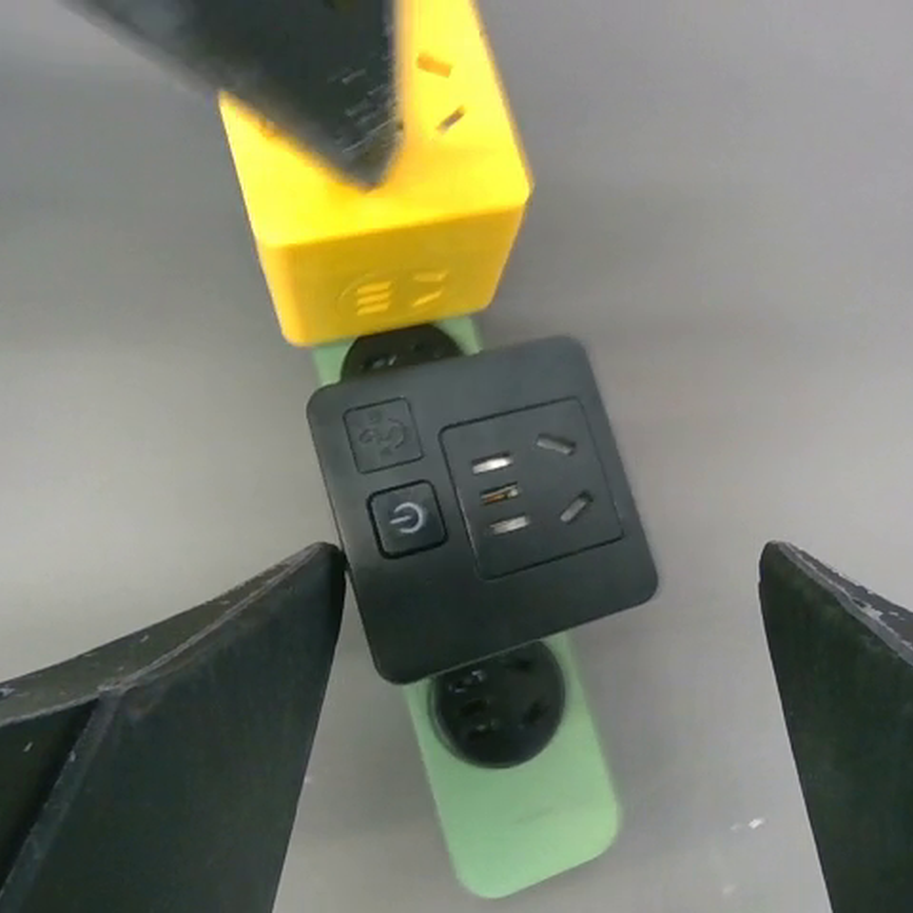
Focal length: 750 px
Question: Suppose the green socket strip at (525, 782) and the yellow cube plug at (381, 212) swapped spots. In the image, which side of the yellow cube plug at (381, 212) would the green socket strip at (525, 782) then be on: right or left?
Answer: left

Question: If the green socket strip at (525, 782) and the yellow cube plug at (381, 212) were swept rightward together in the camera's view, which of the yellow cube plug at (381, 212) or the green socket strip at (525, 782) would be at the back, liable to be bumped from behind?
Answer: the yellow cube plug

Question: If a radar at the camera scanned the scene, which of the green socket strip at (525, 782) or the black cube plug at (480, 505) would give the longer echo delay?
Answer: the green socket strip

